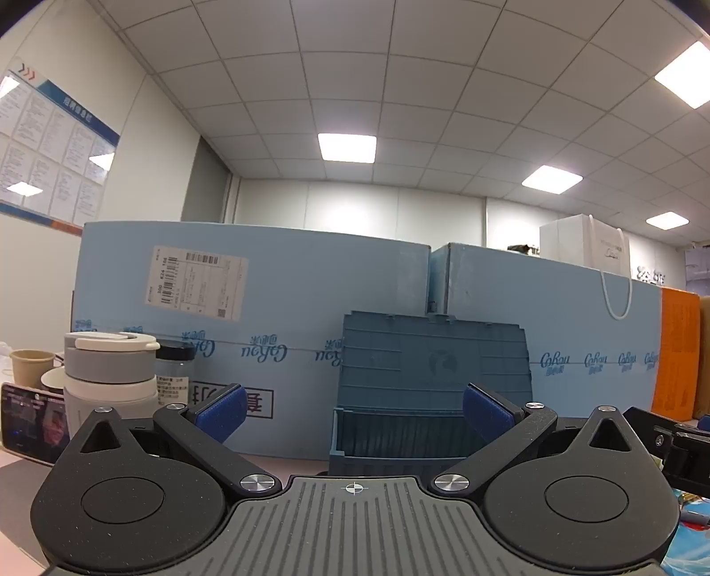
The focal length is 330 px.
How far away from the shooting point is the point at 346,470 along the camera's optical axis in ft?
0.606

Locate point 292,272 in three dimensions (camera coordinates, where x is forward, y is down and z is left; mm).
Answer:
(373, -39, 72)

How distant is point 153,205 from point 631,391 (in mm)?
3082

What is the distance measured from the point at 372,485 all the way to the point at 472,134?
321.9 centimetres

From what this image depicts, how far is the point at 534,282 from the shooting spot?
383 millimetres

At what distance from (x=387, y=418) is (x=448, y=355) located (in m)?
0.090

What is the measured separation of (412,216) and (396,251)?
153.38 inches

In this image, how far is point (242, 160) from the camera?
3571 millimetres

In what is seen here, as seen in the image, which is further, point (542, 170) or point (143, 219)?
point (542, 170)

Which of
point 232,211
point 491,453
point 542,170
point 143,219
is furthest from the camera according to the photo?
point 232,211

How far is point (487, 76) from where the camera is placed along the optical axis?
1780 mm

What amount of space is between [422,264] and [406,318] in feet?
0.287

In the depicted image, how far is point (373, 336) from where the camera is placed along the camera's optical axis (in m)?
0.326

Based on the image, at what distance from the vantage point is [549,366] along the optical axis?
0.379 metres

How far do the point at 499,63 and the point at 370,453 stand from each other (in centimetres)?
239.9

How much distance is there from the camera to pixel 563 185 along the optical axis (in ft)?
10.486

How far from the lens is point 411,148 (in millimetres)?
3061

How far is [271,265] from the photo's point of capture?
370mm

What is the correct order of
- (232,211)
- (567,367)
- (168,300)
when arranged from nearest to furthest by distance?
(168,300)
(567,367)
(232,211)

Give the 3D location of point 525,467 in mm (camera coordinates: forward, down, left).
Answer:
(61, 36, -38)

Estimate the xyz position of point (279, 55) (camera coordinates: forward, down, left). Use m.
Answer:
(1.765, -1.741, 0.528)

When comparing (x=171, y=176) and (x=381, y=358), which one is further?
(x=171, y=176)

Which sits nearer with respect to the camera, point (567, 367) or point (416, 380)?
point (416, 380)
